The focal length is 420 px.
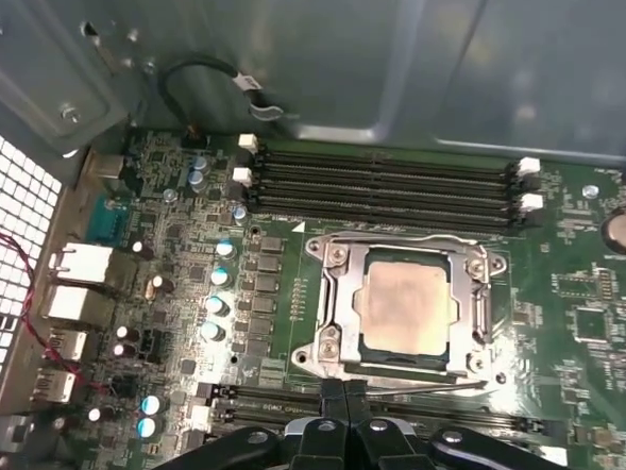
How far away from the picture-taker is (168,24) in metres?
0.17

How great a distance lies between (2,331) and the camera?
0.17 meters

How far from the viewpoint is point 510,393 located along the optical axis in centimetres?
19.3

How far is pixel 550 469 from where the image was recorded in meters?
0.09

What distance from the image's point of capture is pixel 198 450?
0.10 metres

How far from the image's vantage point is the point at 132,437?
191mm

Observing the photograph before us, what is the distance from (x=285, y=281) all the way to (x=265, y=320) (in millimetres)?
23

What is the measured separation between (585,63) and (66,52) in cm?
20.1

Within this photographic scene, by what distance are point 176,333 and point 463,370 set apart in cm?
13.7

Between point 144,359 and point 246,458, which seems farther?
point 144,359

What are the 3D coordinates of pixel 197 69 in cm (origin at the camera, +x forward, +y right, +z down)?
(19.7, -5.4, -7.7)

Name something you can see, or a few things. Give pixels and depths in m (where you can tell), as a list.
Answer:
- silvery cpu cover (473, 309): 0.201 m
- lever wire (429, 389)

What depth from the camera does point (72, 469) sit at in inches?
7.36

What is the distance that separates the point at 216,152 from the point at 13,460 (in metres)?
0.17

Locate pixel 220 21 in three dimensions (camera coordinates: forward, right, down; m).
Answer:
(0.172, -0.038, -0.087)

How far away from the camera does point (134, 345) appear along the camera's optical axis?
0.665ft

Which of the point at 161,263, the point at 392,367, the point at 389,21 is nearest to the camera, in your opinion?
the point at 389,21
